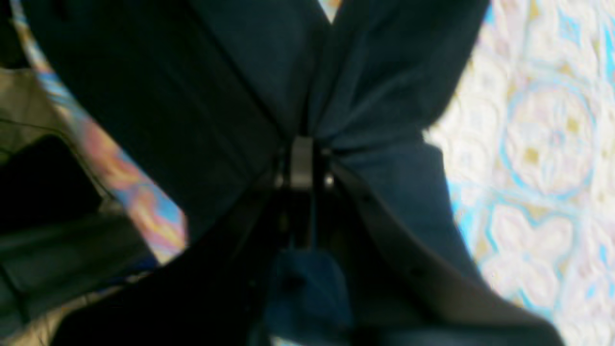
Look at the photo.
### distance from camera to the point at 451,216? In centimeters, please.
18.2

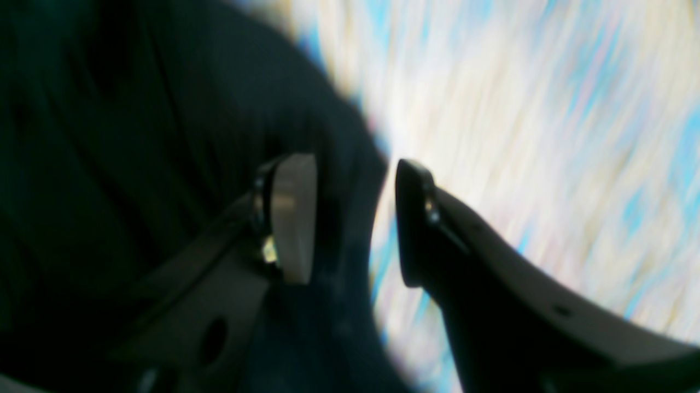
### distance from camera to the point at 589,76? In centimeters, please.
19.9

